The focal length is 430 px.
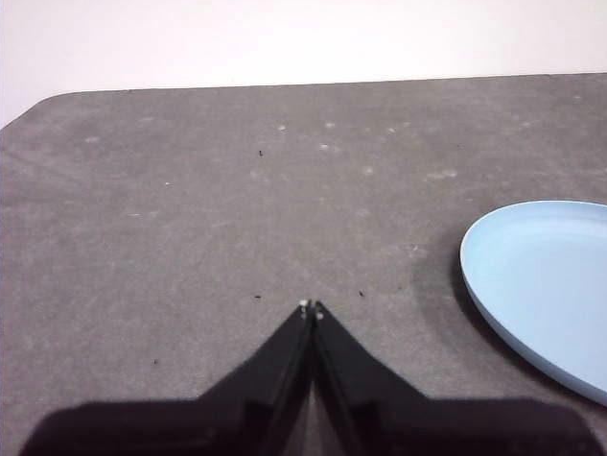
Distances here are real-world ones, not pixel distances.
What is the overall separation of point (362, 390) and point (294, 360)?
18 millimetres

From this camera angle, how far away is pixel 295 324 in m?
0.112

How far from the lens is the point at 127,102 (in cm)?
68.1

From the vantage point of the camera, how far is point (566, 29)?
743mm

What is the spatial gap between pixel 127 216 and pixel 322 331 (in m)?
0.334

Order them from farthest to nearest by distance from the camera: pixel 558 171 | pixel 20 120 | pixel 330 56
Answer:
pixel 330 56, pixel 20 120, pixel 558 171

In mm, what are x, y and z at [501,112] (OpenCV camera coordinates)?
(280, -163, 613)

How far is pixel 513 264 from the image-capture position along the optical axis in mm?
321

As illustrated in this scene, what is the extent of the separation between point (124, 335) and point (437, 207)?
0.282 m

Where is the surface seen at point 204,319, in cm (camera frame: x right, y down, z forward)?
(-6.5, 6.0, 28.7)

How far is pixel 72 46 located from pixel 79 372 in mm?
617

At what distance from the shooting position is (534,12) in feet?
2.371

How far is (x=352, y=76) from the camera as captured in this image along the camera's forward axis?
0.756 meters

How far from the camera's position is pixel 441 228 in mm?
374

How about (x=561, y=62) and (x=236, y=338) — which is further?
(x=561, y=62)

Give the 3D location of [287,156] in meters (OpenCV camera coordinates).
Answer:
(-0.019, -0.083, 0.503)

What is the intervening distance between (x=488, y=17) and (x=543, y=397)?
68.2cm

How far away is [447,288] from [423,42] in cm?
56.6

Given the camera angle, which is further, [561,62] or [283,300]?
[561,62]

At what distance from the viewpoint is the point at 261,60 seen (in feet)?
2.386

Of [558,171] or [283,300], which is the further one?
[558,171]

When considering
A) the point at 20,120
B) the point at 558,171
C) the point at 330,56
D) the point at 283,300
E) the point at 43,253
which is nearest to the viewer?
the point at 283,300

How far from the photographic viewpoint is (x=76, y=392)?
0.243 meters
